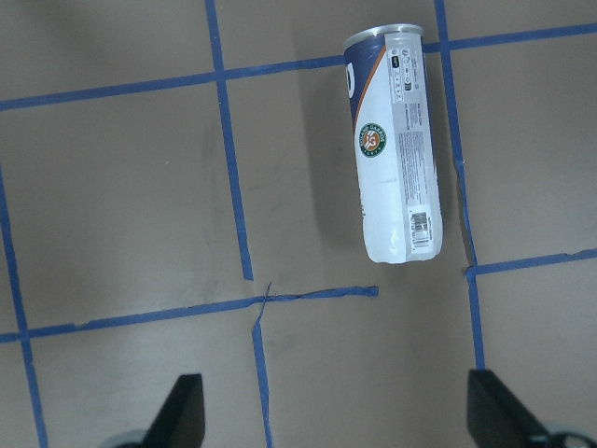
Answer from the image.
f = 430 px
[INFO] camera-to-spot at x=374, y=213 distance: 0.40 m
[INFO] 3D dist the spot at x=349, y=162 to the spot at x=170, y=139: 0.19 m
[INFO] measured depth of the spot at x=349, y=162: 0.46 m
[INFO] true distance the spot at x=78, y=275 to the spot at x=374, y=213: 0.31 m
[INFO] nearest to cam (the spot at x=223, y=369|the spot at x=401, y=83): the spot at x=401, y=83
